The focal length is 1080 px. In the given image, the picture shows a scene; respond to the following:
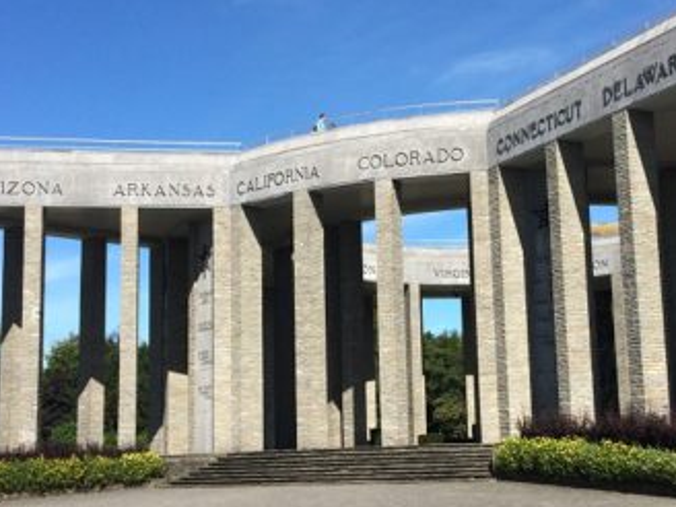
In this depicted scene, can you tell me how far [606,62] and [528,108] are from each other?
3.28 meters

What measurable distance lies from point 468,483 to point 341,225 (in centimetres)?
1718

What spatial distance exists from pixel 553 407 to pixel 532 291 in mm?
3430

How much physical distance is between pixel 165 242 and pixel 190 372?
21.7ft

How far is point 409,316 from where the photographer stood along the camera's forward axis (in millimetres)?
47788

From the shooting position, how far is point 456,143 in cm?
3227

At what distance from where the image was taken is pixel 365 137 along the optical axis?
33564mm

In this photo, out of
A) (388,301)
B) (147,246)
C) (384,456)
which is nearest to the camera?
(384,456)

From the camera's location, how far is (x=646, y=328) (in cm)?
2532

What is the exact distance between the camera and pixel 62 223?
38.8m

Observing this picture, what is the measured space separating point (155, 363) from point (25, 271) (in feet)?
26.6

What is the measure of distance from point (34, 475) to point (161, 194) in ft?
37.0

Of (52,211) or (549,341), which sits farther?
(52,211)

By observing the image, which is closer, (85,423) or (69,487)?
(69,487)

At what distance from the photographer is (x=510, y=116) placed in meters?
31.0

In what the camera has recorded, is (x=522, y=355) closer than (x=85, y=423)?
Yes

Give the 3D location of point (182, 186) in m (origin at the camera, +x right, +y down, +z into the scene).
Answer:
(-5.18, -2.24, 36.69)

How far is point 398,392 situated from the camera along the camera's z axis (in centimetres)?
3264

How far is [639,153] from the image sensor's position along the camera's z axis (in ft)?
87.0

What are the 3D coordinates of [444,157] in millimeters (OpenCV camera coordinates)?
(3180, -2867, 32318)

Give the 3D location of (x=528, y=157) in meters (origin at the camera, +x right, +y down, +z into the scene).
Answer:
(5.41, -2.72, 30.53)

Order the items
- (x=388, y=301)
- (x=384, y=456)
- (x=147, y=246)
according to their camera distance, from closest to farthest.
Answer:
(x=384, y=456), (x=388, y=301), (x=147, y=246)

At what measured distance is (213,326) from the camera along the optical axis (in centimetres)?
3660
